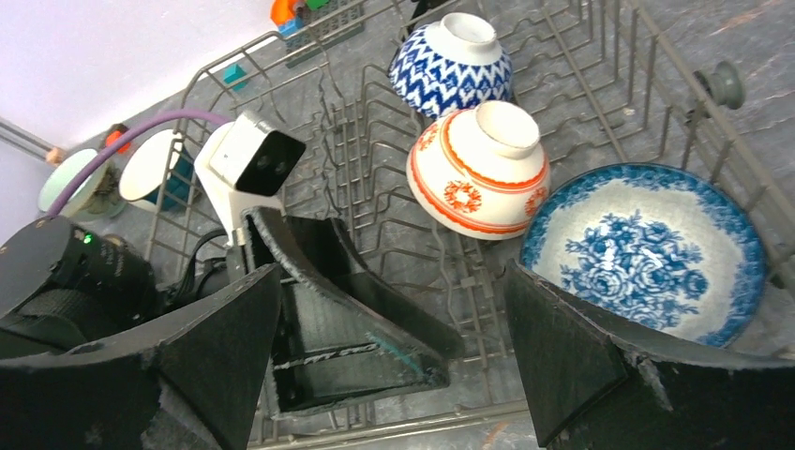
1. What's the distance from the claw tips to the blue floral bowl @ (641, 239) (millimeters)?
About 196 mm
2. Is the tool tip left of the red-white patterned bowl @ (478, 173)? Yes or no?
Yes
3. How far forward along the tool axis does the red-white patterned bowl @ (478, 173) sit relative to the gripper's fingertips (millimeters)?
About 115 mm
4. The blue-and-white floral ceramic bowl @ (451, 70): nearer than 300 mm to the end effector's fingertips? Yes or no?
Yes
